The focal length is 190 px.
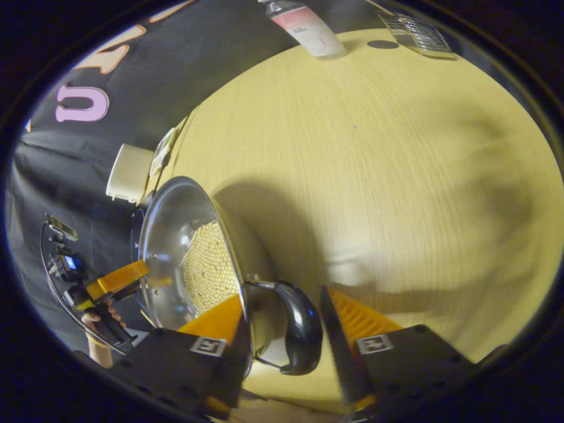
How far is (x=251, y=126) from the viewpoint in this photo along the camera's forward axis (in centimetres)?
25.5

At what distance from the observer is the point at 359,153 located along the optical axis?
0.15 metres

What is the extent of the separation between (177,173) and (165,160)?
0.07 m

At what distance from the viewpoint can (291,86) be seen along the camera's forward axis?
0.23 metres

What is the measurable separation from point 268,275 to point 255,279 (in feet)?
0.13

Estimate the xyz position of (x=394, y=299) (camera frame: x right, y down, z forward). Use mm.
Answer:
(88, 79, 114)

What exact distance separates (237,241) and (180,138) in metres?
0.49

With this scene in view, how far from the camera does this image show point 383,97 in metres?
0.14

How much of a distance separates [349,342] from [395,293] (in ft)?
0.26

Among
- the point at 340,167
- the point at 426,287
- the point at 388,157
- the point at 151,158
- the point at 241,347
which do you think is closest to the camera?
the point at 241,347

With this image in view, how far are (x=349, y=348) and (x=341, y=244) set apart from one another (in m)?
0.10

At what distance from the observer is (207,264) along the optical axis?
0.23 m

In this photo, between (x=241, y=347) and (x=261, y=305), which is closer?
(x=241, y=347)

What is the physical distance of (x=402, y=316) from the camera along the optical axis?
105 mm

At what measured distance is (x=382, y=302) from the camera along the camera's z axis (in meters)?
0.12

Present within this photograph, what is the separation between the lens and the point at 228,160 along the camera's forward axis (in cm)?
27.0

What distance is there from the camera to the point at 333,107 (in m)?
0.18

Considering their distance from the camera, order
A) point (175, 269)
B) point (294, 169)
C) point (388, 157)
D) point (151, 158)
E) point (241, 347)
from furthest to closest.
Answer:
point (151, 158) → point (175, 269) → point (294, 169) → point (388, 157) → point (241, 347)

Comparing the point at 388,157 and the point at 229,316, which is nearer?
the point at 229,316

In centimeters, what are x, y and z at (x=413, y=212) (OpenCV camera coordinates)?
(10.1, 0.1, 12.0)

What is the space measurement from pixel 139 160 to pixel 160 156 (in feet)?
0.59

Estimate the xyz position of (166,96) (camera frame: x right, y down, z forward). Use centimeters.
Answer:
(-33.3, -37.5, 36.3)

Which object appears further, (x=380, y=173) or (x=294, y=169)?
(x=294, y=169)
